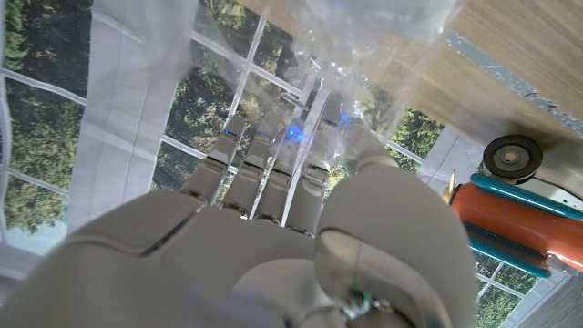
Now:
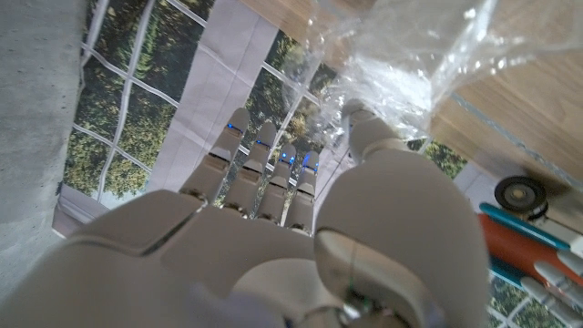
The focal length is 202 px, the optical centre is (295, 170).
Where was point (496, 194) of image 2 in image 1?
[485, 160]
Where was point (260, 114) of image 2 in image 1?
[200, 100]
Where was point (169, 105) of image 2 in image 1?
[72, 103]
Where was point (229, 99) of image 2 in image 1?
[154, 86]
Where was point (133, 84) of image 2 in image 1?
[7, 79]
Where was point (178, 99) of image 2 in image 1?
[84, 94]
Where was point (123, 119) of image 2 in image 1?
[8, 131]
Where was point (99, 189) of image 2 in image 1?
[1, 227]
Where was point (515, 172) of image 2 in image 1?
[502, 131]
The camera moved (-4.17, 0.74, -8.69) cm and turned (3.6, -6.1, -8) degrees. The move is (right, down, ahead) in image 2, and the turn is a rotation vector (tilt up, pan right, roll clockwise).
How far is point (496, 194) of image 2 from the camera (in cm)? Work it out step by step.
Match in image 1: (485, 160)
Lens distortion: small
With the camera's turn undone = (485, 160) rotated by (-3.6, 6.1, 8) degrees = (529, 204)
Disparity in x = 529 - 496 = 33 px
Pixels from centre = 529 - 295 = 234 px
Depth = (focal length * move right - pixels from centre * move ahead) / disparity = (202 * (-4.17) - 234 * (-8.69)) / 33 = (-842.34 - (-2033.46)) / 33 = 1191.12 / 33 = 36.1 cm
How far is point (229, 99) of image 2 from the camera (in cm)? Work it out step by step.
Match in image 1: (154, 86)
Lens distortion: small, but non-square pixels can throw off triangulation
Depth by eye: about 52.4 cm
